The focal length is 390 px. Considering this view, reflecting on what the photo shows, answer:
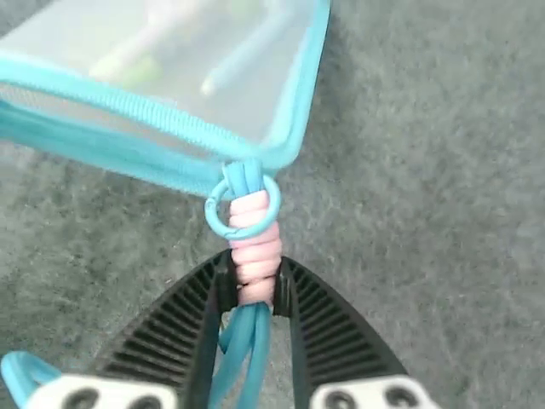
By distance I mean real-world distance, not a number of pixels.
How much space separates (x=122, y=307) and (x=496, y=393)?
271mm

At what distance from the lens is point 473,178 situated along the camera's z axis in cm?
29.4

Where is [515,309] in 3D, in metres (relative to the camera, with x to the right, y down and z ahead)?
(0.182, 0.081, 0.286)

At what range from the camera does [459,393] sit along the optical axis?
0.275 metres

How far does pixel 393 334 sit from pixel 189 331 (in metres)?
0.220

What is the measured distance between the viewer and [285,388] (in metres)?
0.264

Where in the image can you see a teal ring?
[243,209]

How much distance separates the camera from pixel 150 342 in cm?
9.0

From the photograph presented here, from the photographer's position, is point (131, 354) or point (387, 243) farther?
point (387, 243)

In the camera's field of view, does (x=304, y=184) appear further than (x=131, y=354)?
Yes

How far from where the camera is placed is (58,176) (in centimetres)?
26.6

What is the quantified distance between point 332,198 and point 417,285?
88mm

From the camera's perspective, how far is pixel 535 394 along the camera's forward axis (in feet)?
0.917

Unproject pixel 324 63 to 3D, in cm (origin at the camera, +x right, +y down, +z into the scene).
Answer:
(4.2, -10.4, 29.4)

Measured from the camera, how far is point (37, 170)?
26.5cm

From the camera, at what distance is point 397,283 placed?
0.280 meters

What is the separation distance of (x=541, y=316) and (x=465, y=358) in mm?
68
